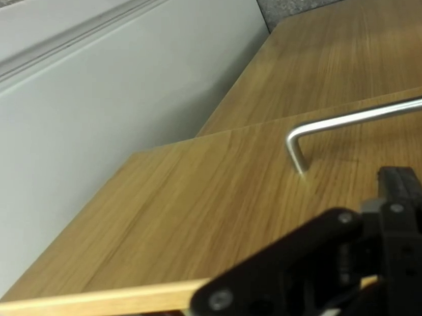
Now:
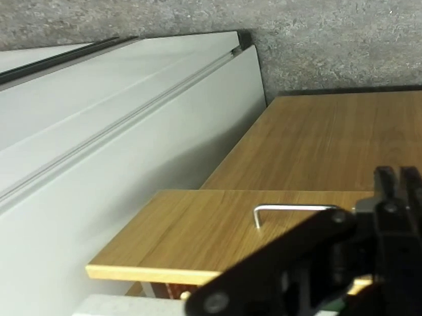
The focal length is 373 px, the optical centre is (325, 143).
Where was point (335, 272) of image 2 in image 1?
on the gripper
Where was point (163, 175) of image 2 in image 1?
[147, 135]
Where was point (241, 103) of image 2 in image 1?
[238, 34]
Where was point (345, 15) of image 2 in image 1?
out of view
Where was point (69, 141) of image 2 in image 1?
out of view
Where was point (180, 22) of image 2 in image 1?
out of view
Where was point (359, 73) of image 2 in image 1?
out of view
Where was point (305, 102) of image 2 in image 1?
[318, 12]
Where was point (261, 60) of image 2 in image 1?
out of view
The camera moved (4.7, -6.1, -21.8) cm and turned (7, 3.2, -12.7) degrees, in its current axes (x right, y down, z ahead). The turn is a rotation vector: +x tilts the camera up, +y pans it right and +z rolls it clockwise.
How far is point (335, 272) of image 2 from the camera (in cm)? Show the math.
In image 1: it moves with the camera, so can't triangulate
Depth by eye ~ 12.2 cm
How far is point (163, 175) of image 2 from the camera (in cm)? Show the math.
In image 1: (147, 135)
Lens distortion: small
Corrected for the turn = (147, 135) rotated by (-7, -3.2, 12.7) degrees = (122, 138)
Disparity in x = 122 - 163 = -41 px
Pixels from centre = 122 - 325 = -203 px
Depth = (focal length * move right - pixels from centre * move ahead) / disparity = (373 * 4.7 - (-203) * (-21.8)) / (-41) = (1753.1 - 4425.4) / (-41) = -2672.3 / (-41) = 65.2 cm
